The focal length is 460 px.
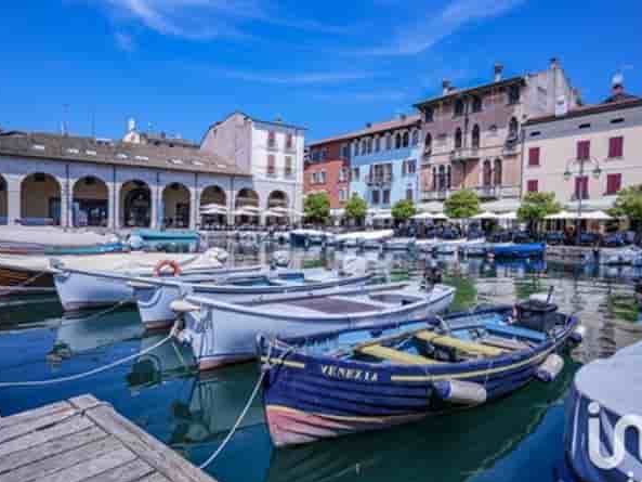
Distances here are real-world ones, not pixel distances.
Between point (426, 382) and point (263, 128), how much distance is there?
1749 inches

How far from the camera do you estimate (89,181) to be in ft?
125

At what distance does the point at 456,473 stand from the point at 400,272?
18.4 meters

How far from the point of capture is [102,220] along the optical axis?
39.8 metres

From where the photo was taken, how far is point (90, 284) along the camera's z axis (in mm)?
12143

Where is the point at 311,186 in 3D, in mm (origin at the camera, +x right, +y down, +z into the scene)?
(-1340, -7126, 60172)

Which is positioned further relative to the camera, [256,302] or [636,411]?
[256,302]

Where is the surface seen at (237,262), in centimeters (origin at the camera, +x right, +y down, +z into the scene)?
(-469, 121, 2533)

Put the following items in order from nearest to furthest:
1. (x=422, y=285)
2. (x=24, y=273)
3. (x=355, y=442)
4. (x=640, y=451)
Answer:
(x=640, y=451), (x=355, y=442), (x=422, y=285), (x=24, y=273)

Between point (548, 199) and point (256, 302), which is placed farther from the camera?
point (548, 199)

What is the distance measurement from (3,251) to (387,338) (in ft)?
51.2

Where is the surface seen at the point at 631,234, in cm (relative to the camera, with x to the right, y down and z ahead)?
(2027, -42, 3107)

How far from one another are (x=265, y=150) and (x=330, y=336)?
139 feet

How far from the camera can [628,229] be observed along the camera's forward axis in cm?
3305

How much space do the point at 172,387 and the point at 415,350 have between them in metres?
4.08

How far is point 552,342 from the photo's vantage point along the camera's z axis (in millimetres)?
7733

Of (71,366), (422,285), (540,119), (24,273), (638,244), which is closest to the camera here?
(71,366)

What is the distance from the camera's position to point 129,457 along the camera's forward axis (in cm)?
306

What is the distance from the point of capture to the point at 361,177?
53.0 meters

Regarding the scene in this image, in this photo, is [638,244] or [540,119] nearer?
[638,244]

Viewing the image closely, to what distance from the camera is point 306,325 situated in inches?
317

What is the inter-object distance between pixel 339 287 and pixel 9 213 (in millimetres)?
30368

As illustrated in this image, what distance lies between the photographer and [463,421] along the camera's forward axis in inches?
255
